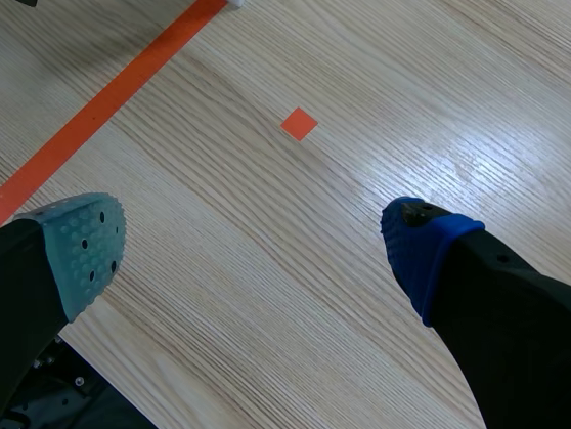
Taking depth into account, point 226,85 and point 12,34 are seventeen centimetres apart.
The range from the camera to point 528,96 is thirty centimetres.
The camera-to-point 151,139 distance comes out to twenty-nine centimetres.
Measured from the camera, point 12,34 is thirty centimetres away.
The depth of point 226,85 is thirty centimetres.
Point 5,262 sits eight centimetres from the camera.
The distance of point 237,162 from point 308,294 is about ten centimetres.
